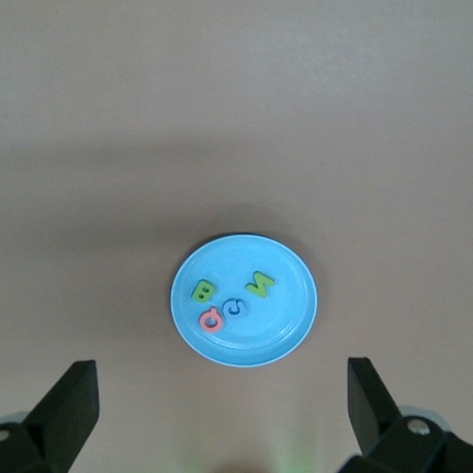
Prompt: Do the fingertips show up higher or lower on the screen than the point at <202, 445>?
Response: The fingertips are higher in the picture.

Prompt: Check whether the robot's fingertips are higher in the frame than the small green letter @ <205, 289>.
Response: No.

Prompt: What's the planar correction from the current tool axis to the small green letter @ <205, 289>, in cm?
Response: You'd move 4.7 centimetres left and 9.6 centimetres down.

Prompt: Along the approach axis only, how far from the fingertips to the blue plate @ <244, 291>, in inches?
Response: Around 16.5 inches to go.

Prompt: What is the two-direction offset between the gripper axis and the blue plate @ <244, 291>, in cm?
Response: Go 0.6 centimetres right and 10.0 centimetres down.

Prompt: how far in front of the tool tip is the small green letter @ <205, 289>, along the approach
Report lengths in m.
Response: Approx. 0.414 metres.

